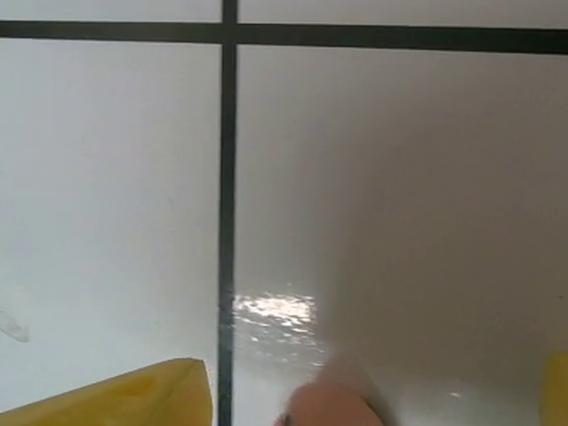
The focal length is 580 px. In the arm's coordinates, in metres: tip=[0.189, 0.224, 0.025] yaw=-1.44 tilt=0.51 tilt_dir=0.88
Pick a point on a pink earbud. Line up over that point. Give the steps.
Pink earbud: at (327, 422)
Spot straight below the gripper: (405, 347)
Error right in the image ≈ -0.014 m
Error up in the image ≈ -0.015 m
Image right, in the arm's axes = (cos(yaw), sin(yaw)) = (cos(-1.44), sin(-1.44)) = (0.130, -0.991)
Image up, in the arm's axes = (-sin(yaw), cos(yaw)) = (0.991, 0.130)
Move = error right × image right + error up × image up = -0.014 × (0.130, -0.991) + (-0.015) × (0.991, 0.130) = (-0.017, 0.012) m
New position = tip + move = (0.189, 0.224) + (-0.017, 0.012) = (0.172, 0.236) m
Length of the move = √((-0.017)² + 0.012²) = 0.021 m
Lined up already (within 0.02 m)? 0.021 ≥ 0.02, so no
